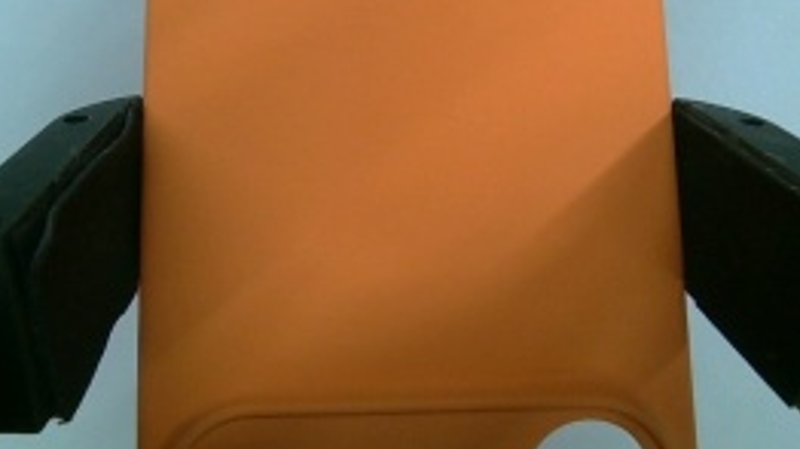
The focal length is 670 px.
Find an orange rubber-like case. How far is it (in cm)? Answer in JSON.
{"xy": [413, 279], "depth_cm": 8.5}
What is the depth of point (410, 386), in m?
0.08
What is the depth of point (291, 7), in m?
0.09
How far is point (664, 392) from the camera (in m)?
0.08
